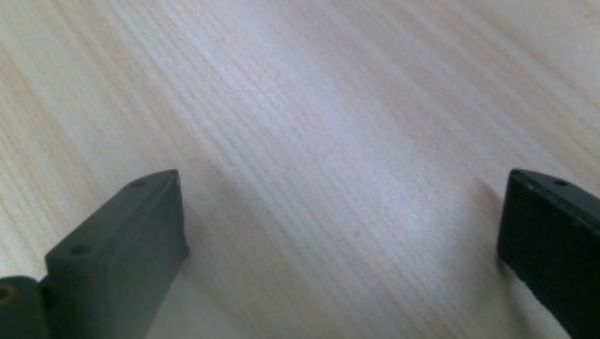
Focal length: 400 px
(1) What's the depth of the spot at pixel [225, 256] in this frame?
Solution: 0.104 m.
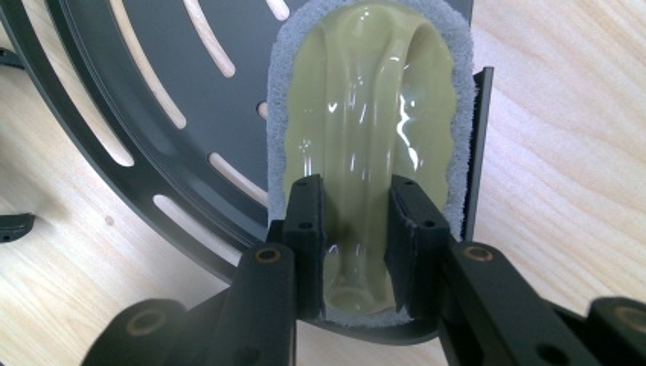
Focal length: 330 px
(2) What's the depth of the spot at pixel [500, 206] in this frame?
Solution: 0.172 m.
